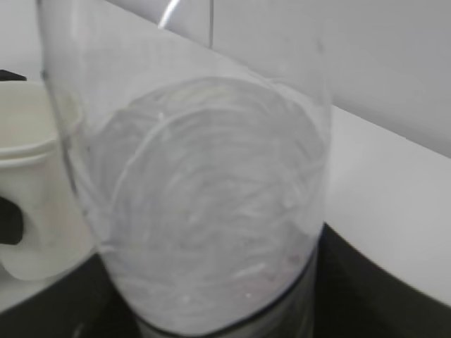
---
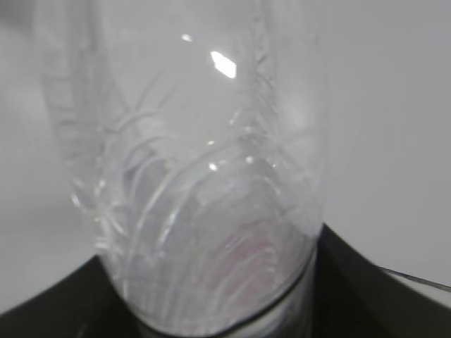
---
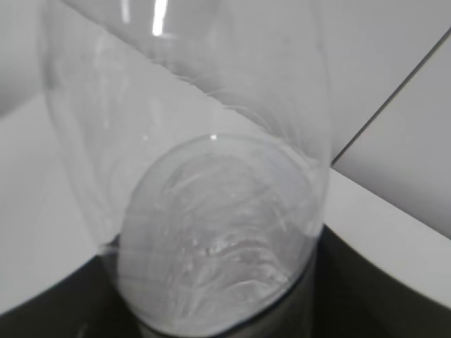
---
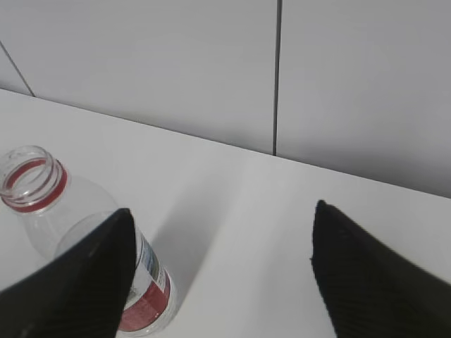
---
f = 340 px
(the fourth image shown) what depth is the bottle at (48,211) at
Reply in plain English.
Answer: The camera depth at the bottle at (48,211) is 17.7 centimeters.
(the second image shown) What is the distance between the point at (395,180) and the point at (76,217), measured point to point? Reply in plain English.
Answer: The real-world distance between the point at (395,180) and the point at (76,217) is approximately 27.1 centimeters.
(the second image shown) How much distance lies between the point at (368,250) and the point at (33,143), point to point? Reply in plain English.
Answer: Straight-line distance, the point at (368,250) to the point at (33,143): 29.0 centimeters.
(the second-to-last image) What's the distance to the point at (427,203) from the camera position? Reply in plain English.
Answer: The point at (427,203) lies at roughly 37.8 centimeters from the camera.
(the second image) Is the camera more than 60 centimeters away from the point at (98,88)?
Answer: No.
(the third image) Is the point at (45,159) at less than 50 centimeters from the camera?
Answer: Yes.
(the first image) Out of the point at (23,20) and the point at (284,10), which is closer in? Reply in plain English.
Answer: Measured from the camera, the closer of the point at (23,20) and the point at (284,10) is the point at (284,10).
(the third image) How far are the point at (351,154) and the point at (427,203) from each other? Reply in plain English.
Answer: The point at (427,203) lies at a distance from the point at (351,154) of about 9.9 centimeters.
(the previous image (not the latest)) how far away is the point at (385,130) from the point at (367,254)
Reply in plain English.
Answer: The point at (367,254) and the point at (385,130) are 12.0 centimeters apart.
